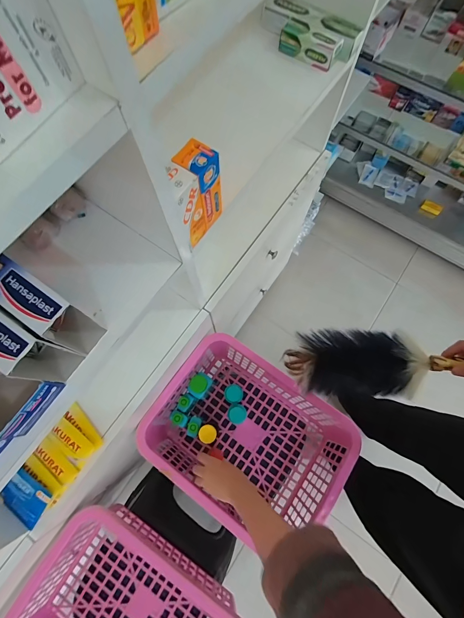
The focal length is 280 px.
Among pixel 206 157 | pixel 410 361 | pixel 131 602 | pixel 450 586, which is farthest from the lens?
pixel 131 602

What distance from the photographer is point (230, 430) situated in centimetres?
73.6

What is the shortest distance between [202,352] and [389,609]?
494 mm

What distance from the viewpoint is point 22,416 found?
0.976 ft

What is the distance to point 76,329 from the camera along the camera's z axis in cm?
36.3

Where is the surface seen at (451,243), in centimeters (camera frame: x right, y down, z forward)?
(95.9, -28.6, 124.0)

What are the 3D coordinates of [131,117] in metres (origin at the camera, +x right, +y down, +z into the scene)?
(-0.067, -0.128, 0.189)

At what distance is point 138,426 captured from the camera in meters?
0.61

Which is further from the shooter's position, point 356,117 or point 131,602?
point 356,117

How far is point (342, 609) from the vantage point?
264mm

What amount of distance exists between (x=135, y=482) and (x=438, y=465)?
0.98 m

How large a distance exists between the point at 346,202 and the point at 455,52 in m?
0.59

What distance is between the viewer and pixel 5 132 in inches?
6.12

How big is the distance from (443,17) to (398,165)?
0.50 metres

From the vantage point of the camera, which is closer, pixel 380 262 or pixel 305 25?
pixel 305 25

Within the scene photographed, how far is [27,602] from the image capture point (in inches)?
22.08

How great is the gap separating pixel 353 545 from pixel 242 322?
0.88 metres

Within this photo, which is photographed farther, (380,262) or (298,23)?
(380,262)

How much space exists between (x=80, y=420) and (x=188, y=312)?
0.917 ft

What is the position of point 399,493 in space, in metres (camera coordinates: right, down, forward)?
(0.412, 0.455, 0.698)

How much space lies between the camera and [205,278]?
0.58 m

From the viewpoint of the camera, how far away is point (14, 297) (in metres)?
0.27

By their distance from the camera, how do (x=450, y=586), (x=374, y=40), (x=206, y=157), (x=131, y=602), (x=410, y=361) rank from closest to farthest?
(x=206, y=157)
(x=410, y=361)
(x=450, y=586)
(x=131, y=602)
(x=374, y=40)
